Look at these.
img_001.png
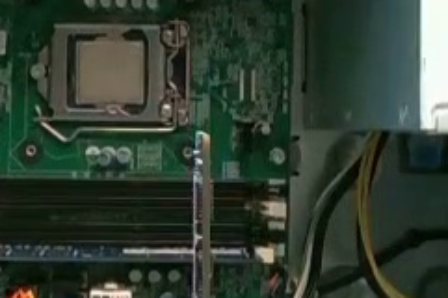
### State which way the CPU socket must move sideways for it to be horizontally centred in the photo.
Right

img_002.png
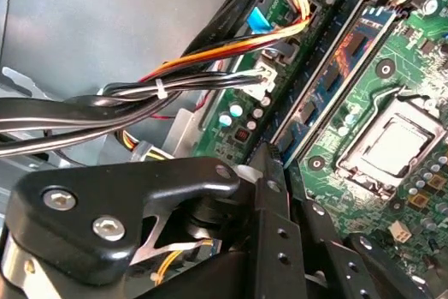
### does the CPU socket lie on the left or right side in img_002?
Right

